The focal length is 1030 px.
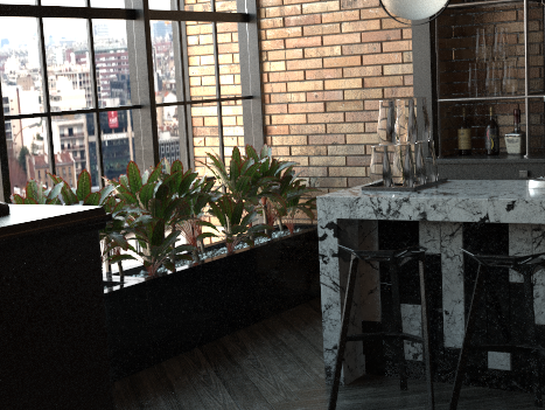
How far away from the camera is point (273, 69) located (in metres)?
7.11

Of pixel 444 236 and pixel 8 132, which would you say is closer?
pixel 444 236

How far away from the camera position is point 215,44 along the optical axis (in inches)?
268

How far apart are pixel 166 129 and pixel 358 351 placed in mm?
2116

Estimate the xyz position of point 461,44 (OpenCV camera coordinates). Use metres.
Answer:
(1.22, -1.03, 6.81)

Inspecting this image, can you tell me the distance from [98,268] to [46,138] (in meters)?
3.03

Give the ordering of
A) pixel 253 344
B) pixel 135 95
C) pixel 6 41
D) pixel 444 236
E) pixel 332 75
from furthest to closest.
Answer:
pixel 332 75 → pixel 135 95 → pixel 253 344 → pixel 6 41 → pixel 444 236

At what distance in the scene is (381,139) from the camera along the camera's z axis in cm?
495

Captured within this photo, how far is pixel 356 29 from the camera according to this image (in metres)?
6.74

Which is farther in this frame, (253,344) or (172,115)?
(172,115)

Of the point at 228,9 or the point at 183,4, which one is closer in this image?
the point at 183,4

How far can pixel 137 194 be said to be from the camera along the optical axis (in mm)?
5538

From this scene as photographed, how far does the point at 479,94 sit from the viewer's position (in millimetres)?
6550

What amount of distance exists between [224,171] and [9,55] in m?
1.55

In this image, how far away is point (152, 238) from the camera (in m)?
5.49

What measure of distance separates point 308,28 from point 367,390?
9.70 ft

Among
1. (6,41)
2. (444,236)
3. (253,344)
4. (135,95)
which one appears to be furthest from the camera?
(135,95)

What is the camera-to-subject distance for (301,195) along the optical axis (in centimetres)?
654

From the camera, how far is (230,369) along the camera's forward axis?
524cm

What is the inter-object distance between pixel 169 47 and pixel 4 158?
1632mm

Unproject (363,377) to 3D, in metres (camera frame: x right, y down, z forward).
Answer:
(0.44, 0.83, 4.99)

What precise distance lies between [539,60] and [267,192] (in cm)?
185

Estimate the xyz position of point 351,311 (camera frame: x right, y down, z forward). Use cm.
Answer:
(38, 51, 492)
